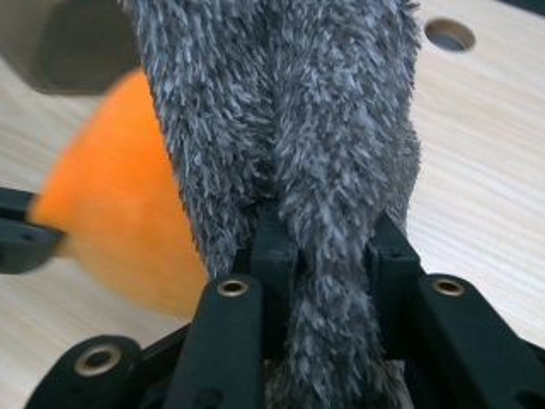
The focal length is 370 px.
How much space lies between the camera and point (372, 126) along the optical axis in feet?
0.263

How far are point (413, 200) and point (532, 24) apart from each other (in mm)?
261

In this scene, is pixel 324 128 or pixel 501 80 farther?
pixel 501 80

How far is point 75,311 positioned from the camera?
0.696 feet

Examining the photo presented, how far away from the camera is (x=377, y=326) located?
0.074m

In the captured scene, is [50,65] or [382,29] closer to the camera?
[382,29]

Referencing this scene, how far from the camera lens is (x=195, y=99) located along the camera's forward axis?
86mm

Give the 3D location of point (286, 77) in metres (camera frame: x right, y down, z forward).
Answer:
(0.004, -0.030, 0.087)

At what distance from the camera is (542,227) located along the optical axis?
24.8 centimetres

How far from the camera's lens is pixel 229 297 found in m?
0.068

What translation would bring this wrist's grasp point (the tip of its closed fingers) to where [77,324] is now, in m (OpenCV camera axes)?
(-0.121, 0.060, 0.097)

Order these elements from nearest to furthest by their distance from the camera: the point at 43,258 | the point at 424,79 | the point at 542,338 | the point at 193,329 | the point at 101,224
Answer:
the point at 193,329 → the point at 101,224 → the point at 43,258 → the point at 542,338 → the point at 424,79

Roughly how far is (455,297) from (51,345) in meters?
0.213

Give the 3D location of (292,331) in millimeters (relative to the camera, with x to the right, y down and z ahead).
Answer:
(4, 26, 75)

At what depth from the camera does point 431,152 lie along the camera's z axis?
0.276m

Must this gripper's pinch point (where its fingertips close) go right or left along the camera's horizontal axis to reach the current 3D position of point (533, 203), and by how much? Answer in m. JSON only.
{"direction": "right", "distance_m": 0.175}

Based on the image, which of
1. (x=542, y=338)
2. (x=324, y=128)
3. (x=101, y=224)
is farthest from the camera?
(x=542, y=338)

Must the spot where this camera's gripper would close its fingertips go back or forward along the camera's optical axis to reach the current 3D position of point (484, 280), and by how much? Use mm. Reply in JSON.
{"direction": "forward", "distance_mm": 117}

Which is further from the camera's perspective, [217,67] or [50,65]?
[50,65]

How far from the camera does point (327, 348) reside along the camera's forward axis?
7.2 centimetres

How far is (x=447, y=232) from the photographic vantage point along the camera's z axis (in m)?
0.244

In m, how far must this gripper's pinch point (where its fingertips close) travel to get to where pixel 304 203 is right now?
0.034

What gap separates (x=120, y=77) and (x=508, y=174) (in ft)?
0.978

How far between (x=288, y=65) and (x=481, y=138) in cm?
25.5

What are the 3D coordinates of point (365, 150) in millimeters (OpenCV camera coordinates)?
(20, -12, 79)

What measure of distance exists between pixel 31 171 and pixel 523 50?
1.399 ft
